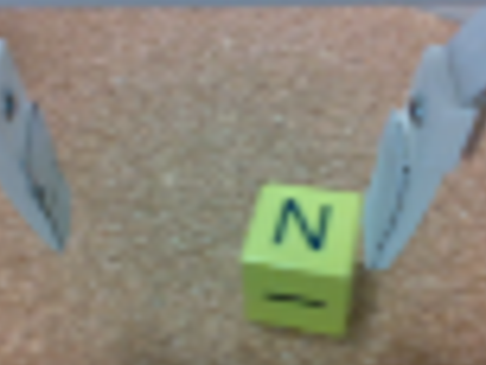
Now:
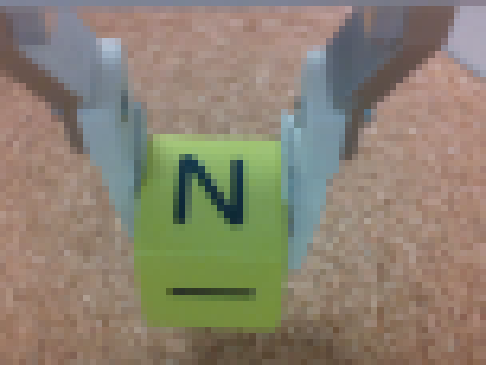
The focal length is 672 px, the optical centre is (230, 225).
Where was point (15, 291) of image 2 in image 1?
[108, 255]
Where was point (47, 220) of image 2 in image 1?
[102, 197]
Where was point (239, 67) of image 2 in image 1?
[198, 41]
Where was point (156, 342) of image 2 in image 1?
hidden
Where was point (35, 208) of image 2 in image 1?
[85, 191]
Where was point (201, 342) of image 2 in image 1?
hidden
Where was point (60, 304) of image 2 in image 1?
[153, 252]
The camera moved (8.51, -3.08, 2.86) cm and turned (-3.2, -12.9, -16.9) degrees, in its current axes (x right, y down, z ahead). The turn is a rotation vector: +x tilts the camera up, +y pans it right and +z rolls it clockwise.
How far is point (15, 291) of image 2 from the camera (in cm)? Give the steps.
Same point in image 1: (108, 255)
Lens distortion: small
With the camera's turn undone = (108, 255) rotated by (3.2, 12.9, 16.9) degrees = (261, 203)
Parallax in x = 261 - 15 = 246 px
Pixels from centre = 261 - 230 = 31 px
Depth = (focal length * move right - pixels from centre * move ahead) / parallax = (672 * 8.51 - 31 * 2.86) / 246 = (5718.72 - 88.66) / 246 = 5630.06 / 246 = 22.9 cm
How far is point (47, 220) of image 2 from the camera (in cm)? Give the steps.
Same point in image 1: (102, 197)
Lens distortion: small
With the camera's turn undone = (102, 197) rotated by (3.2, 12.9, 16.9) degrees = (271, 147)
Parallax in x = 271 - 47 = 224 px
Pixels from centre = 271 - 230 = 41 px
Depth = (focal length * move right - pixels from centre * move ahead) / parallax = (672 * 8.51 - 41 * 2.86) / 224 = (5718.72 - 117.26) / 224 = 5601.46 / 224 = 25.0 cm
